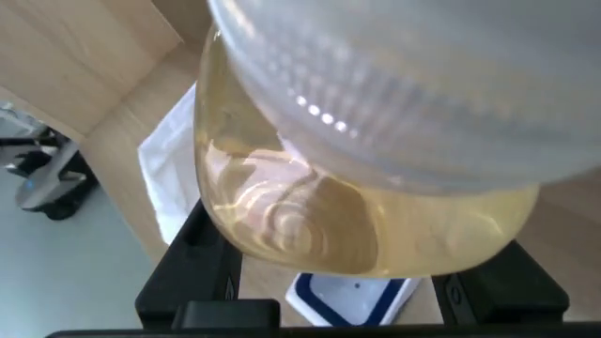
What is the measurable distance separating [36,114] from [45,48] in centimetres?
12.8

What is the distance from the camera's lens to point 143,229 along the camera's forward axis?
0.491m

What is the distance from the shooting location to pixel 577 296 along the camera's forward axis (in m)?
0.279

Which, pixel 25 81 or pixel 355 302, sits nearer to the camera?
pixel 355 302

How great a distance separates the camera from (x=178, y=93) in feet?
2.165

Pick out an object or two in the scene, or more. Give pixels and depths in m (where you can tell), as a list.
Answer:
- scanner (352, 293): 0.283 m
- bottle (377, 188)

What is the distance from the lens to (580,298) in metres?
0.278

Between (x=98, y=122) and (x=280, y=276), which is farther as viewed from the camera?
(x=98, y=122)

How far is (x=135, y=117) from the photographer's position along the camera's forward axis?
666 mm

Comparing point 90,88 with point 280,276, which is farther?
point 90,88

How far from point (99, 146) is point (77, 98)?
0.105 meters

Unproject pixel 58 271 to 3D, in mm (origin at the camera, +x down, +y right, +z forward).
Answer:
(446, -1037, 1315)

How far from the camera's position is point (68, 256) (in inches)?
52.95

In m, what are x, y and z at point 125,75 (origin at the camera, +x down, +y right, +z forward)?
(-0.200, -0.376, 0.660)

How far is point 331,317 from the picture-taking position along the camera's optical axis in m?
0.280

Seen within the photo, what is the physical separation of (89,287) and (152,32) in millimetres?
1107

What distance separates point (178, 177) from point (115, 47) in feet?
1.204

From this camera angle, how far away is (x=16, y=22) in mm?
517
